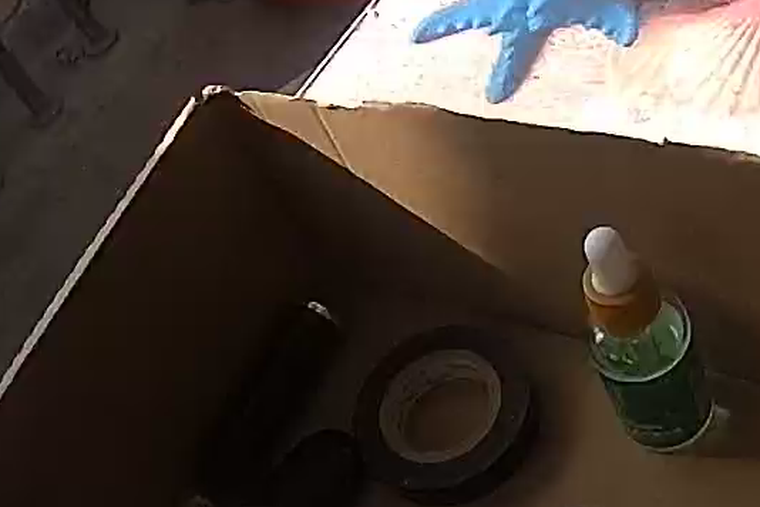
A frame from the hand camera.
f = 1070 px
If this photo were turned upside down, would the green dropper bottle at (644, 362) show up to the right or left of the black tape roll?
Left.
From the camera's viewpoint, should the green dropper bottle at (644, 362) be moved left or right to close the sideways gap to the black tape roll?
Left.
